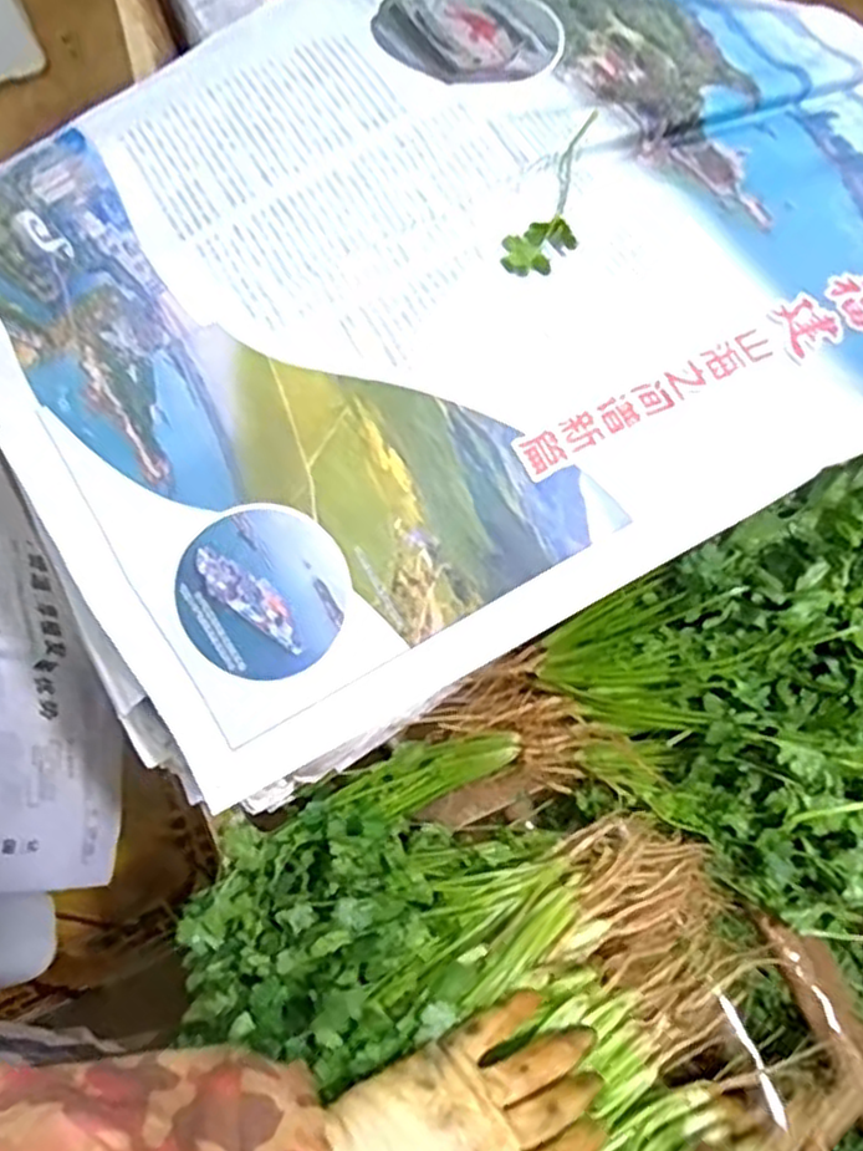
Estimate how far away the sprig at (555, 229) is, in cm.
39.7
